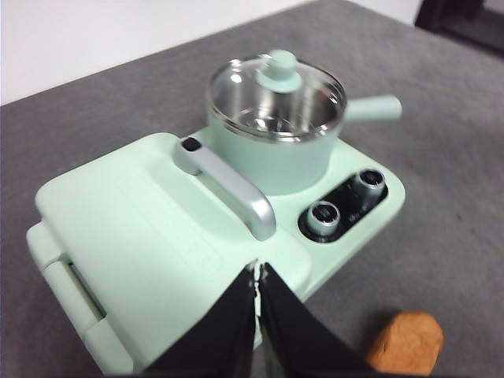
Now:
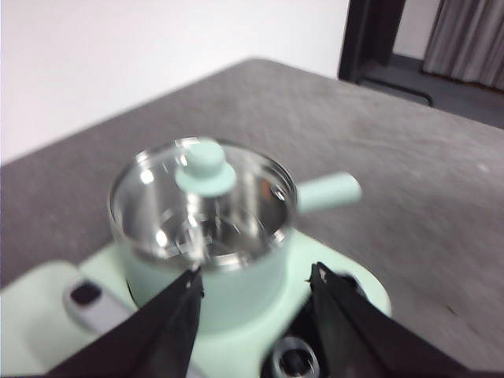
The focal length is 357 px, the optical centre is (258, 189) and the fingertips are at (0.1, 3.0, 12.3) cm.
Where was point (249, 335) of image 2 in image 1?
[293, 197]
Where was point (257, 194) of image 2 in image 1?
[313, 104]
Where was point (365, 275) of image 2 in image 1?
[391, 176]
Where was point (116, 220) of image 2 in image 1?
[214, 101]
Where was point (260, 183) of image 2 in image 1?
[317, 96]
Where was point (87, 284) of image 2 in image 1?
[192, 140]
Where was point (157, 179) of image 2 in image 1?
[242, 81]
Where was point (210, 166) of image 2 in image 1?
[284, 69]
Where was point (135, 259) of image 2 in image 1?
[223, 129]
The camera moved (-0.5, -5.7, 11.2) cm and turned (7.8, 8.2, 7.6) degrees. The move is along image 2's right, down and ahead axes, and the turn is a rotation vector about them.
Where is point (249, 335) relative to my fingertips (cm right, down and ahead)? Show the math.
In image 1: (293, 197)
Lens distortion: small
Without the rotation = (293, 197) rotated by (-7.8, -8.2, -7.6) degrees = (246, 245)
Shift in y = 245 − 335 = -90 px
Pixels from centre = 245 − 189 = 56 px
Depth = (focal length × move down − pixels from centre × move ahead) / shift = (357 × (-5.7) − 56 × 11.2) / (-90) = (-2034.9 − 627.2) / (-90) = -2662.1 / (-90) = 29.6 cm
Right of the camera = (x − centre x) × depth / focal length = (249 − 258) × 29.6 / 357 = -0.7 cm
Down from the camera = (y − centre y) × depth / focal length = (335 − 189) × 29.6 / 357 = 12.1 cm
Offset = (right, down, depth) − fingertips = (-0.7, 12.1, 29.6) − (0.1, 3.0, 12.3) = (-0.8, 9.1, 17.3) cm
If I closed now, would that point be between the fingertips? no
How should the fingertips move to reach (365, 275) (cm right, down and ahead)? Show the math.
In image 1: (391, 176)
Lens distortion: small
Without the rotation = (391, 176) rotated by (-7.8, -8.2, -7.6) degrees = (336, 211)
Shift in y = 211 − 275 = -64 px
Pixels from centre = 211 − 189 = 22 px
Depth = (focal length × move down − pixels from centre × move ahead) / shift = (357 × (-5.7) − 22 × 11.2) / (-64) = (-2034.9 − 246.4) / (-64) = -2281.3 / (-64) = 35.6 cm
Right of the camera = (x − centre x) × depth / focal length = (365 − 258) × 35.6 / 357 = 10.7 cm
Down from the camera = (y − centre y) × depth / focal length = (275 − 189) × 35.6 / 357 = 8.6 cm
Offset = (right, down, depth) − fingertips = (10.7, 8.6, 35.6) − (0.1, 3.0, 12.3) = (10.6, 5.6, 23.3) cm
If I closed now, would that point be between the fingertips? no
